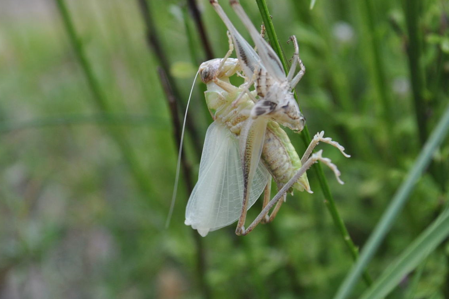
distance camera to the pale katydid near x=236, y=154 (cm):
14
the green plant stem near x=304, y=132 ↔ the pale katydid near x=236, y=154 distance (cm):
2
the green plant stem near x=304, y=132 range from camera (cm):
12
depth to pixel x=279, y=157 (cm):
13
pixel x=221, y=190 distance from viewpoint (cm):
14
